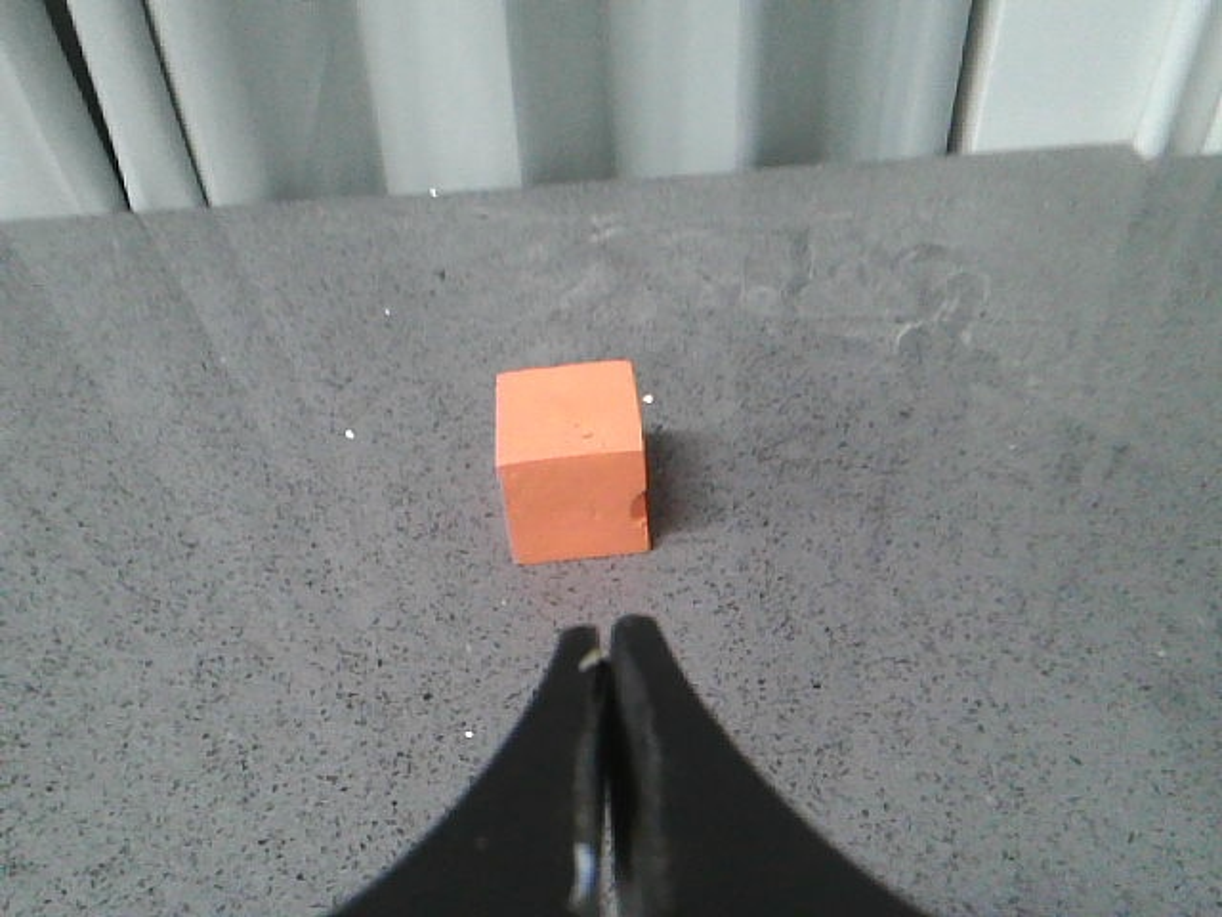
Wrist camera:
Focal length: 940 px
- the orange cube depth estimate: 14.8 inches
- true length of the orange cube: 3.3 inches
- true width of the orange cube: 2.3 inches
